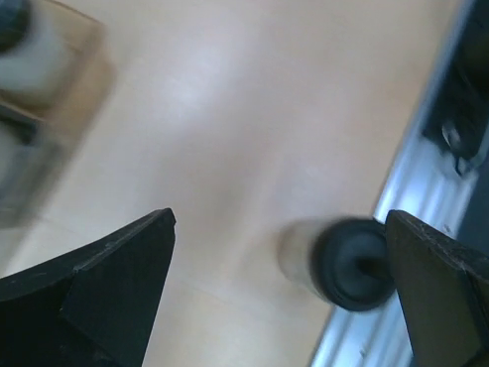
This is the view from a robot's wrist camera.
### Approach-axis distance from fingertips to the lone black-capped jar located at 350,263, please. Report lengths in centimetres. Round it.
3 centimetres

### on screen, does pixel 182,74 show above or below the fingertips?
Above

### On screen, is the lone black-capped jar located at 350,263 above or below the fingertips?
Below

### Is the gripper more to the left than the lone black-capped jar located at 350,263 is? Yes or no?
Yes

